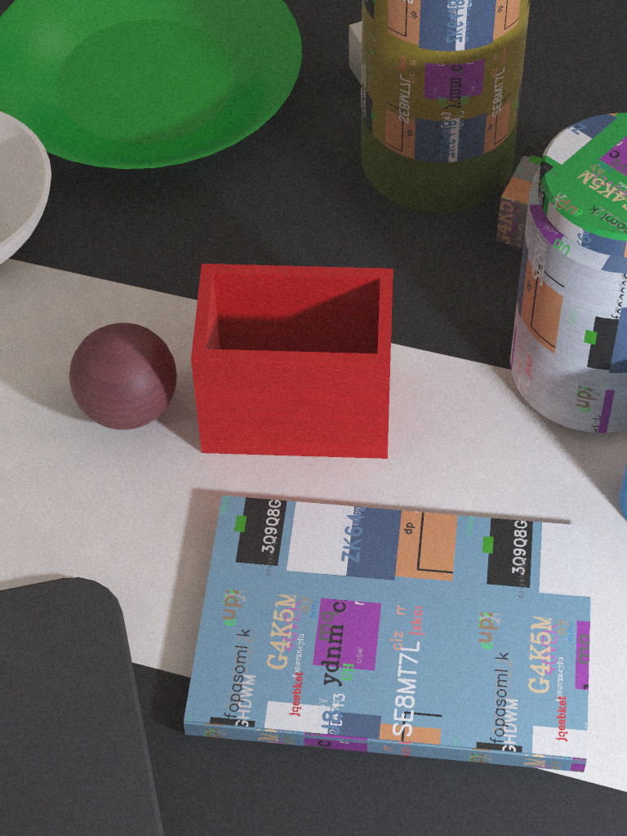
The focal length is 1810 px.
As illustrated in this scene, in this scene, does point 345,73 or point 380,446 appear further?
point 345,73

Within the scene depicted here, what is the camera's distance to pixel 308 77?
42.80 inches

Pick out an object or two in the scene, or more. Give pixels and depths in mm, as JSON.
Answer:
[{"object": "book", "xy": [396, 633], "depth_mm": 846}, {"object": "plate", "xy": [145, 75], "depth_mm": 1085}]

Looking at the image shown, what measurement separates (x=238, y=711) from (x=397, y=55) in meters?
0.350

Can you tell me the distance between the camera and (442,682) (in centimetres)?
83.0

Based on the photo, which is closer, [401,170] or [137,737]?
[137,737]

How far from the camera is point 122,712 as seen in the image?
82.6 centimetres

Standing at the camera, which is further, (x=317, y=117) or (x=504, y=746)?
(x=317, y=117)

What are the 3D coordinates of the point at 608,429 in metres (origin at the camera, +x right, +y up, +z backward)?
(0.150, -0.006, -0.918)

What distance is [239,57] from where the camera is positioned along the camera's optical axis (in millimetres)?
1090

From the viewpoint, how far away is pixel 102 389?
894mm

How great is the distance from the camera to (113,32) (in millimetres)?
1108

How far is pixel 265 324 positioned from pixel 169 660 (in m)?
0.182

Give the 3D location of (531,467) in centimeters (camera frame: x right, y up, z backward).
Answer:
(11.0, -2.5, -91.5)

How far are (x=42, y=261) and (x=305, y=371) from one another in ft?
0.696

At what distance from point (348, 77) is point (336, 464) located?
284 mm

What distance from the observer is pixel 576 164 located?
2.738ft

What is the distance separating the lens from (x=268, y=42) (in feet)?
3.556
